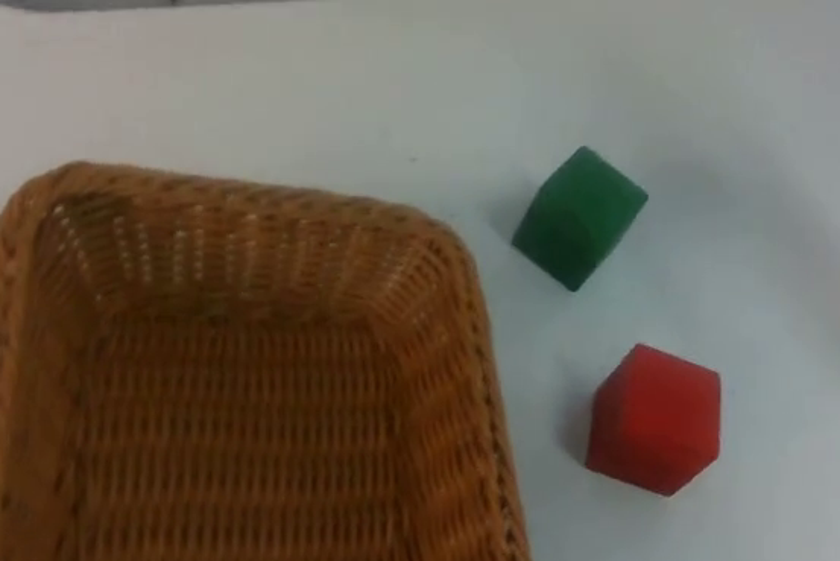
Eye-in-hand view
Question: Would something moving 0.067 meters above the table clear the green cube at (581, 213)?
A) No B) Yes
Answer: B)

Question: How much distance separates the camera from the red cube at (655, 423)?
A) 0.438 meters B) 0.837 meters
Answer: A)

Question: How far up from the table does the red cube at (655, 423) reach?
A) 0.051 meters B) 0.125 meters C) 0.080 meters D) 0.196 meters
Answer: A)

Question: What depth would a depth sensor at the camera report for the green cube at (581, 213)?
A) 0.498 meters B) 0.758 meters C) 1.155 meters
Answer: A)

